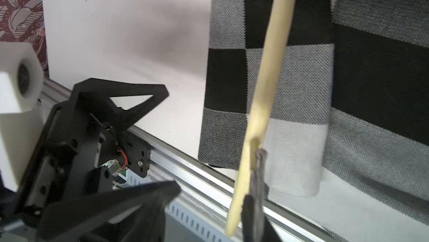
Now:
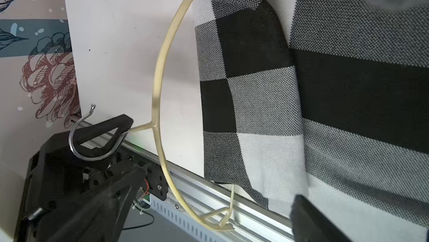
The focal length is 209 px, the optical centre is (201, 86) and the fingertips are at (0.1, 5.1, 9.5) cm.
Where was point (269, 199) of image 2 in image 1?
[272, 189]
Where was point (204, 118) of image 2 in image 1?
[207, 94]
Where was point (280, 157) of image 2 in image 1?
[298, 147]
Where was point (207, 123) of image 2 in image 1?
[211, 99]
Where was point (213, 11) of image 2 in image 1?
out of view
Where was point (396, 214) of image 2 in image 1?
[417, 218]
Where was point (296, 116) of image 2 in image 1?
[325, 102]
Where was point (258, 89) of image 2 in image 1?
[283, 67]
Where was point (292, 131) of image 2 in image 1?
[317, 119]
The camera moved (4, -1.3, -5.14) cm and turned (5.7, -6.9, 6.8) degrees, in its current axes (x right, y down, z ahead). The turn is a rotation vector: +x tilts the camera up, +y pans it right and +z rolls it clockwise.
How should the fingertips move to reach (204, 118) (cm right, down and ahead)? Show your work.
Same point in image 1: (207, 94)
Lens distortion: small
Corrected for the turn = (207, 94) rotated by (-5.7, 6.9, -6.8) degrees = (235, 113)
Shift in x = 235 - 204 = 31 px
Pixels from centre = 235 - 201 = 34 px
Depth = (focal length * move right - pixels from centre * move ahead) / shift = (209 * 4 - 34 * (-5.14)) / 31 = (836 - (-174.76)) / 31 = 1010.76 / 31 = 32.6 cm
Right of the camera ~ 0.5 cm
Down from the camera ~ 4.6 cm
Offset = (right, down, depth) - fingertips = (0.5, 4.6, 32.6) - (0.1, 5.1, 9.5) = (0.4, -0.5, 23.1) cm
Would closing now pinch that exact spot? no
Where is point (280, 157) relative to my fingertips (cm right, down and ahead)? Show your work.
Same point in image 1: (298, 147)
Lens distortion: small
Corrected for the turn = (298, 147) rotated by (-5.7, 6.9, -6.8) degrees = (343, 161)
Shift in x = 343 - 280 = 63 px
Pixels from centre = 343 - 201 = 142 px
Depth = (focal length * move right - pixels from centre * move ahead) / shift = (209 * 4 - 142 * (-5.14)) / 63 = (836 - (-729.88)) / 63 = 1565.88 / 63 = 24.9 cm
Right of the camera ~ 9.4 cm
Down from the camera ~ 7.8 cm
Offset = (right, down, depth) - fingertips = (9.4, 7.8, 24.9) - (0.1, 5.1, 9.5) = (9.3, 2.7, 15.4) cm
Would closing now pinch that exact spot? no
